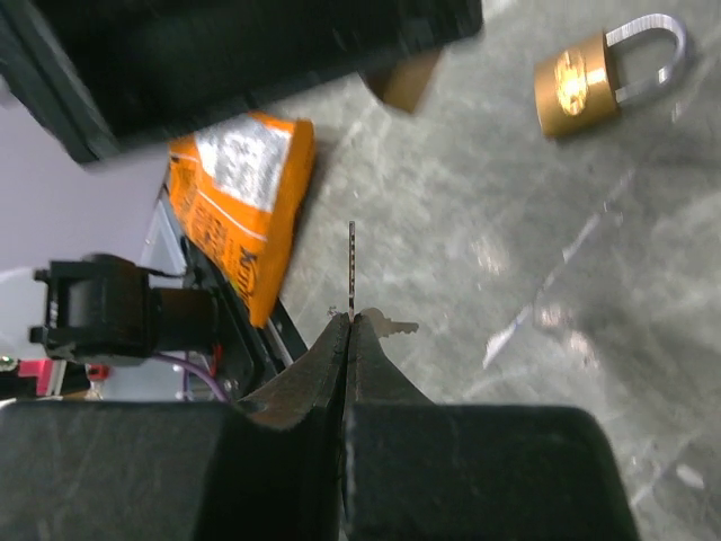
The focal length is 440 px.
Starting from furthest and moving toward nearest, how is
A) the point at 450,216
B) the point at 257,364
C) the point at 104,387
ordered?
the point at 104,387 → the point at 257,364 → the point at 450,216

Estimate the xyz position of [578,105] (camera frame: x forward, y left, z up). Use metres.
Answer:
(0.185, -0.088, 0.068)

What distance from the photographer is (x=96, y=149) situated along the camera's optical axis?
8.2 centimetres

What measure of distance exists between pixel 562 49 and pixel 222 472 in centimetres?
23.2

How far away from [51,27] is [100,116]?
14 mm

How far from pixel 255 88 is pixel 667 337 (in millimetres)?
165

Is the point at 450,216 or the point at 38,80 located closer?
the point at 38,80

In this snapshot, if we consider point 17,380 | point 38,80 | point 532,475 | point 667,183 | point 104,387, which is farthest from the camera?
point 17,380

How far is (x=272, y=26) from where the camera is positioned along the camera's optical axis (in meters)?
0.09

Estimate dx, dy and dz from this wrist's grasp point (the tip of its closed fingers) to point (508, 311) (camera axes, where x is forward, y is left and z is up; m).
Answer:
(0.064, -0.073, -0.002)

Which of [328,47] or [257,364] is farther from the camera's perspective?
[257,364]

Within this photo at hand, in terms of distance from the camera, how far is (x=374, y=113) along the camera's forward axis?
30.4 cm

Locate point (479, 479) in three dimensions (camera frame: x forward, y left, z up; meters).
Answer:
(0.030, -0.008, -0.015)

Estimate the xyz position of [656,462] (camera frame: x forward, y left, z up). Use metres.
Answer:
(0.162, -0.106, -0.072)

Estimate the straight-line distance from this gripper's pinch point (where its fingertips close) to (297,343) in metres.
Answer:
0.21

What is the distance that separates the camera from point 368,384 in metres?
0.09

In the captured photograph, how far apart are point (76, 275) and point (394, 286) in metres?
0.26

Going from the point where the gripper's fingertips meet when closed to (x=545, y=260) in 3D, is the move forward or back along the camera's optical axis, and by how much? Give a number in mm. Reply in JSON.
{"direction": "forward", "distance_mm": 53}

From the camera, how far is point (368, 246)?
29.6 cm

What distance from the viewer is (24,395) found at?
126.0cm

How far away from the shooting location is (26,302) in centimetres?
32.4

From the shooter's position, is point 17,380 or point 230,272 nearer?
point 230,272

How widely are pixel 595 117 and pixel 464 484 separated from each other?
0.19 metres

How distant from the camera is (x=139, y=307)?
36.8cm

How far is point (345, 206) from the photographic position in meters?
0.32

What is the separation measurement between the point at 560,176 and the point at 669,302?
0.231 ft

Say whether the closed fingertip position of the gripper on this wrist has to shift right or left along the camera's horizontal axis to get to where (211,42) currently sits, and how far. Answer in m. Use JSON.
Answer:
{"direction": "left", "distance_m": 0.026}
